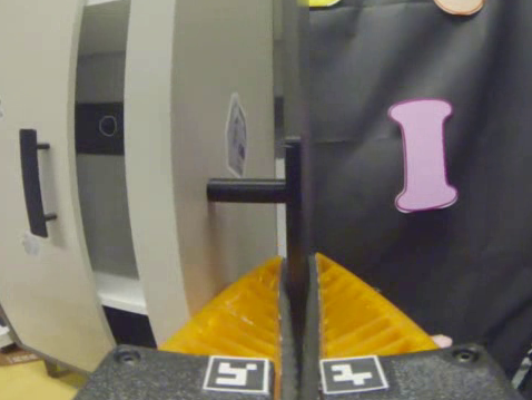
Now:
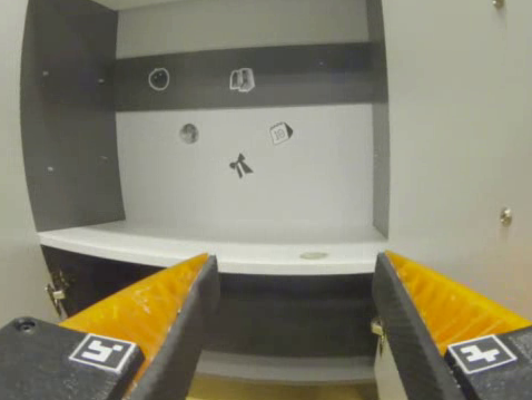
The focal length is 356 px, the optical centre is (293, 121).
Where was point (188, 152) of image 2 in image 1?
hidden
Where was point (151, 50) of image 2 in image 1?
[99, 97]
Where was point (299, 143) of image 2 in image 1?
hidden
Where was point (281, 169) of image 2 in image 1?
hidden
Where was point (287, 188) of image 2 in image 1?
hidden
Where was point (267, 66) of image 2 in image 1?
hidden
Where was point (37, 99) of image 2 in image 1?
out of view
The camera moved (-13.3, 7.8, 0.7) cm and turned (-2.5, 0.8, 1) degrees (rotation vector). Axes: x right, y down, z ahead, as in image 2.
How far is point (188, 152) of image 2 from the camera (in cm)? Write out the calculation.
Match in image 1: hidden, so can't triangulate
Depth ~ 63.3 cm
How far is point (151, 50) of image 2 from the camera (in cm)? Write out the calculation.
Match in image 1: (99, 97)
Lens distortion: too large to triangulate
Depth ~ 63.2 cm
